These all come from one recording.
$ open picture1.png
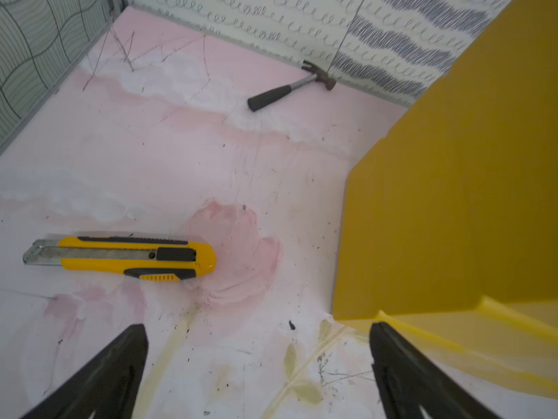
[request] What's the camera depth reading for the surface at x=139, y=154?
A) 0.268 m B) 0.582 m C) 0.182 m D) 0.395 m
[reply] A) 0.268 m
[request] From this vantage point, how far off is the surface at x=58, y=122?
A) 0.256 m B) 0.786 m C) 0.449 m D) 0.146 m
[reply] A) 0.256 m
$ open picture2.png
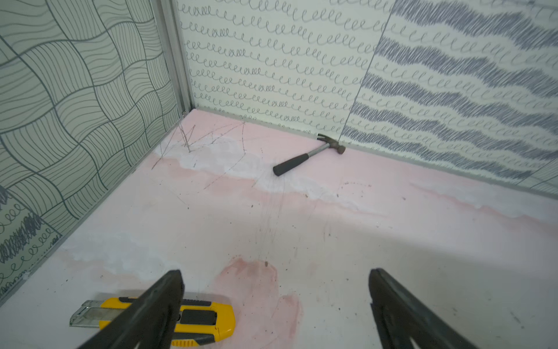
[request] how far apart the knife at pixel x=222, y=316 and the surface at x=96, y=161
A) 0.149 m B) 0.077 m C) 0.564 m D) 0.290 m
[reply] D) 0.290 m
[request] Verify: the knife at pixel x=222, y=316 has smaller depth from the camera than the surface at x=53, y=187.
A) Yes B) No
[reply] A) Yes
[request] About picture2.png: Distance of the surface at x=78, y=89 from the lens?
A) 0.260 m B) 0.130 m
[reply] A) 0.260 m
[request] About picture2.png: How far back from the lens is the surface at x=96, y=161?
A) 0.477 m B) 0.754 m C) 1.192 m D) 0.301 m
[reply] D) 0.301 m
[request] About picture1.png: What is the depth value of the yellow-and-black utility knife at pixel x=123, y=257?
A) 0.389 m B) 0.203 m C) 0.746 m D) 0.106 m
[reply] B) 0.203 m
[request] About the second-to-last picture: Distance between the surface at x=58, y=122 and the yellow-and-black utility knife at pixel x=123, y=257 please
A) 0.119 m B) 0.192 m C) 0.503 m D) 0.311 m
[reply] B) 0.192 m
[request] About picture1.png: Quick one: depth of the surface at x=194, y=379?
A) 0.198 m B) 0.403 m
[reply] A) 0.198 m
